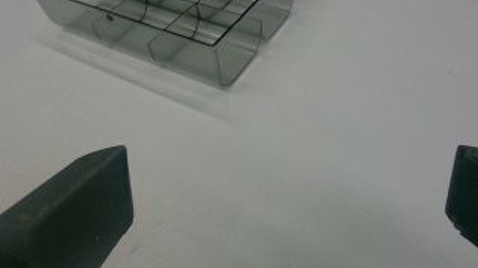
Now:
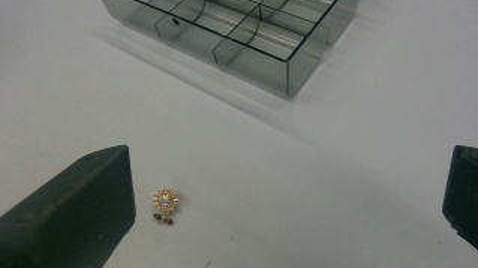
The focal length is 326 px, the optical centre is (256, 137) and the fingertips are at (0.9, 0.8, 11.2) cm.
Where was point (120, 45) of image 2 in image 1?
[60, 49]
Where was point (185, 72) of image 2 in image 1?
[125, 71]
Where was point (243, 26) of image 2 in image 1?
[180, 24]
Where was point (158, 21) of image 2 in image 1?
[95, 21]
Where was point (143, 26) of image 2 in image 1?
[83, 29]
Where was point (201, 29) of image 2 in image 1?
[135, 23]
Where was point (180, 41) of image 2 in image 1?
[121, 42]
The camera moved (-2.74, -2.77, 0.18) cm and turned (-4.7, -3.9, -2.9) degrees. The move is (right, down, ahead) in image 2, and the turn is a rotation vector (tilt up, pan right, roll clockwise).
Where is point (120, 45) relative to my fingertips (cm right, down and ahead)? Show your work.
In image 1: (60, 49)
Lens distortion: small
Corrected for the turn = (60, 49) rotated by (4.7, 3.9, 2.9) degrees = (90, 14)
Disparity in y = 14 - 45 = -31 px
Pixels from centre = 14 - 137 = -123 px
Depth = (focal length * move down - pixels from centre * move ahead) / disparity = (326 * (-2.77) - (-123) * 0.18) / (-31) = (-903.02 - (-22.14)) / (-31) = -880.88 / (-31) = 28.4 cm
Right of the camera = (x - centre x) * depth / focal length = (120 - 256) * 28.4 / 326 = -11.8 cm
Down from the camera = (y - centre y) * depth / focal length = (45 - 137) * 28.4 / 326 = -8.0 cm
Offset = (right, down, depth) - fingertips = (-11.8, -8.0, 28.4) - (0.9, 0.8, 11.2) = (-12.7, -8.8, 17.2) cm
Between the fingers? no
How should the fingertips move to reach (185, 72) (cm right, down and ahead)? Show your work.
In image 1: (125, 71)
Lens distortion: small
Corrected for the turn = (125, 71) rotated by (4.7, 3.9, 2.9) degrees = (152, 39)
Disparity in x = 152 - 185 = -33 px
Pixels from centre = 152 - 256 = -104 px
Depth = (focal length * move right - pixels from centre * move ahead) / disparity = (326 * (-2.74) - (-104) * 0.18) / (-33) = (-893.24 - (-18.72)) / (-33) = -874.52 / (-33) = 26.5 cm
Right of the camera = (x - centre x) * depth / focal length = (185 - 256) * 26.5 / 326 = -5.8 cm
Down from the camera = (y - centre y) * depth / focal length = (72 - 137) * 26.5 / 326 = -5.3 cm
Offset = (right, down, depth) - fingertips = (-5.8, -5.3, 26.5) - (0.9, 0.8, 11.2) = (-6.7, -6.1, 15.3) cm
Between the fingers? no
